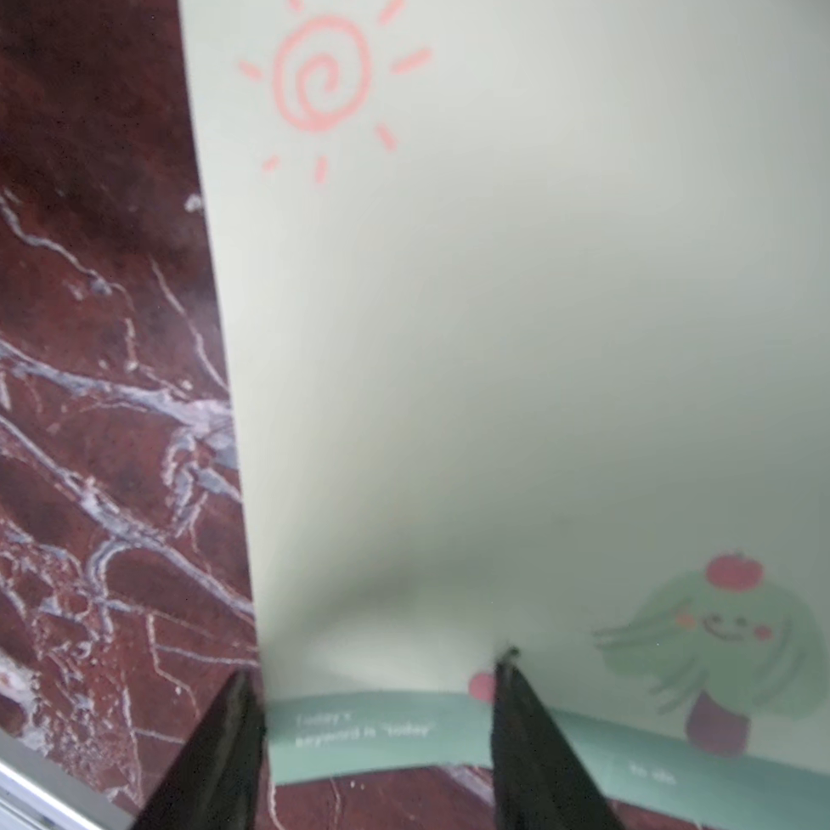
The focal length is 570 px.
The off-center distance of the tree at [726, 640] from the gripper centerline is 5 cm to the right.
